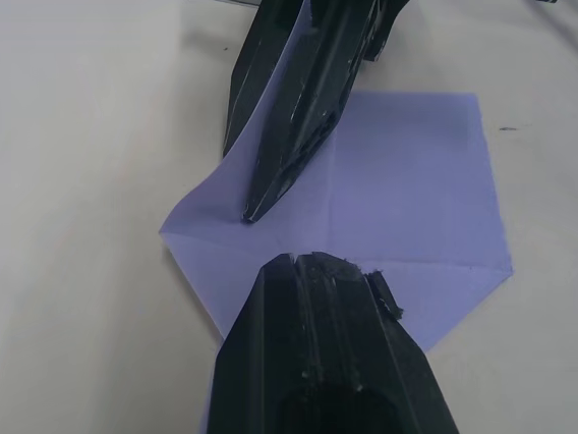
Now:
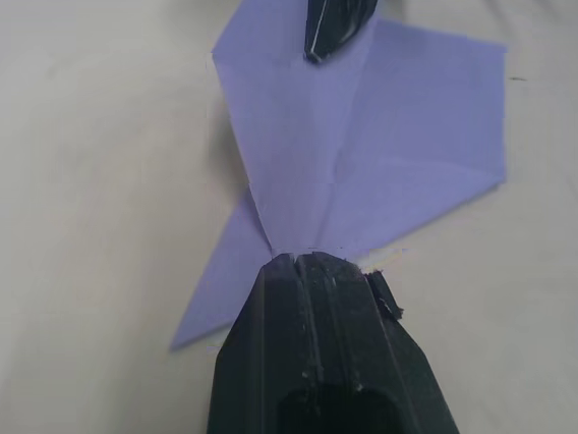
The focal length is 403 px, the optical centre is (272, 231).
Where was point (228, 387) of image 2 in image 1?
on the gripper
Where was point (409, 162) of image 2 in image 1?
[400, 261]
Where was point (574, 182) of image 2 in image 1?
[574, 259]
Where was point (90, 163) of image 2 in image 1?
[52, 285]
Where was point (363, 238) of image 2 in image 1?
hidden
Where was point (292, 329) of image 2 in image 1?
on the gripper
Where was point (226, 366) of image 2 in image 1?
on the gripper
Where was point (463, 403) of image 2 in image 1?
out of view
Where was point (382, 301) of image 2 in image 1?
on the gripper
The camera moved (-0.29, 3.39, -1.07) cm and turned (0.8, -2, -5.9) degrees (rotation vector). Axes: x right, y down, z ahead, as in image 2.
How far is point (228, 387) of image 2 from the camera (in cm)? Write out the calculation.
Same point in image 1: it moves with the camera, so can't triangulate
Depth by eye ≈ 6.0 cm
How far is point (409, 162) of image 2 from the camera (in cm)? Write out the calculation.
Same point in image 1: (400, 261)
Lens distortion: small
With the camera's turn undone = (400, 261) rotated by (-0.8, 2, 5.9) degrees = (412, 281)
Parallax in y = 281 - 162 = 119 px
Pixels from centre = 281 - 231 = 50 px
Depth = (focal length × move down - pixels from centre × move ahead) / parallax = (403 × 3.39 - 50 × (-1.07)) / 119 = (1366.17 - (-53.5)) / 119 = 1419.67 / 119 = 11.9 cm
